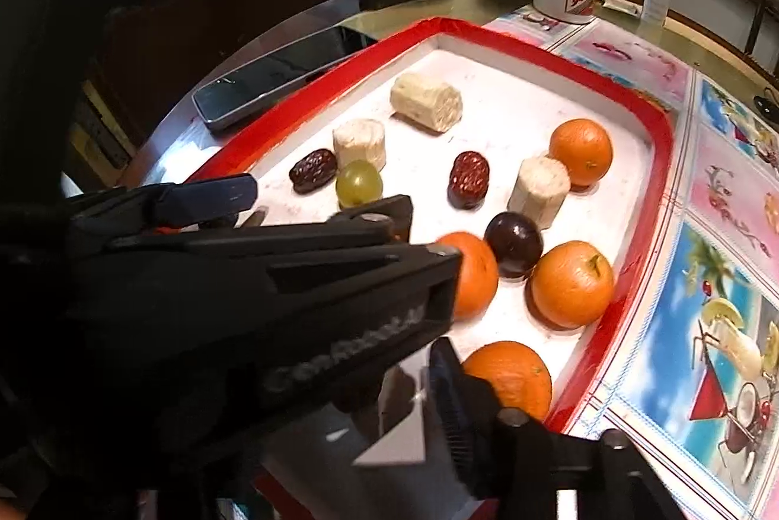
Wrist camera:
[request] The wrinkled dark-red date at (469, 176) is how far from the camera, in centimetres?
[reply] Measured from the camera, the wrinkled dark-red date at (469, 176) is 17 centimetres away.
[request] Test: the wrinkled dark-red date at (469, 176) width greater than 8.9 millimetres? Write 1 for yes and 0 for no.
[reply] 1
